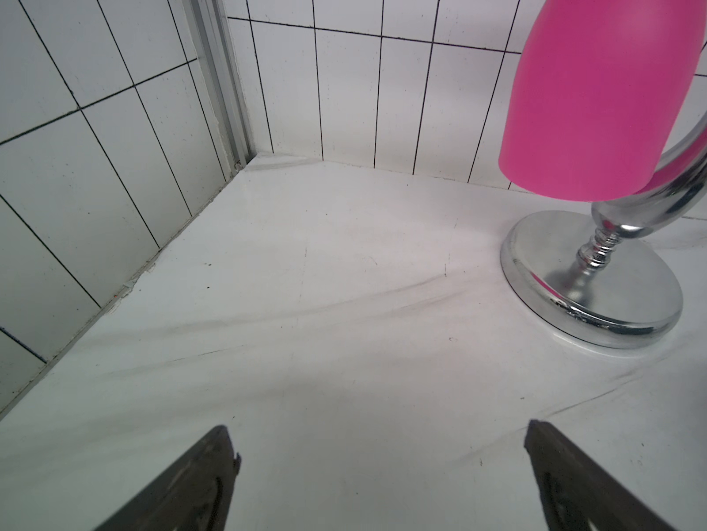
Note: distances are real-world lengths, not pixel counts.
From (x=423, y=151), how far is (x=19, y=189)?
0.368m

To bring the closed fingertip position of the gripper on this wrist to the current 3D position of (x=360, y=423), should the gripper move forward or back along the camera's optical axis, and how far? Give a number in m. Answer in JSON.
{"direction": "forward", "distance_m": 0.086}

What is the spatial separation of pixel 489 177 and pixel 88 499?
0.433m

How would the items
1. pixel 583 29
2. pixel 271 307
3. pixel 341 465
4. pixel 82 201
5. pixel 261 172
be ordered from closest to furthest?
pixel 583 29, pixel 341 465, pixel 271 307, pixel 82 201, pixel 261 172

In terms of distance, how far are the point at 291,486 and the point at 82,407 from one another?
0.134 m

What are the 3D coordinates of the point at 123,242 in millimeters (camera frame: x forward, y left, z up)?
(299, 220, 21)

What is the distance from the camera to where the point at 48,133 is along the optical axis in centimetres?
23.4

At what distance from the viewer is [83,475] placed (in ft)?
0.536

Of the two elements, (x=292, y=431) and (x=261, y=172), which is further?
(x=261, y=172)

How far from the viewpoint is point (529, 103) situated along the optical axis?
0.145m

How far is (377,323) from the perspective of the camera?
0.229m

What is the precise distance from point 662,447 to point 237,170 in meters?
0.497

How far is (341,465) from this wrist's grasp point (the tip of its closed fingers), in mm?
90

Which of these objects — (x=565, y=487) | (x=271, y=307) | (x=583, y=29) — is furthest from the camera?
(x=271, y=307)

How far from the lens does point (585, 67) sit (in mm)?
125

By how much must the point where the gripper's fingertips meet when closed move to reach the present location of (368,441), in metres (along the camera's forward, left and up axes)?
(0.079, -0.003, -0.046)

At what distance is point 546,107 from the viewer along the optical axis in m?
0.140

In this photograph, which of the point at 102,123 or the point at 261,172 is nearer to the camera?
the point at 102,123

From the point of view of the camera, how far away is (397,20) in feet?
0.998

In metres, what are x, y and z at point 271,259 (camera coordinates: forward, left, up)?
(0.275, 0.074, 0.005)

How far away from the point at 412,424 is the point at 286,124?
1.196ft

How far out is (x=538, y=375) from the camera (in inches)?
7.99

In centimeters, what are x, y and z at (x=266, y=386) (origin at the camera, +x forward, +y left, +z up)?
(19.5, 5.5, -7.3)

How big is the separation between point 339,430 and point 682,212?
26.0cm

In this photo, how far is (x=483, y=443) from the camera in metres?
0.174

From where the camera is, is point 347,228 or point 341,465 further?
point 347,228

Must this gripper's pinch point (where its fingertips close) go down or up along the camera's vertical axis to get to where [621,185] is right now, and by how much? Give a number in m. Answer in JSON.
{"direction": "up", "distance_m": 0.089}
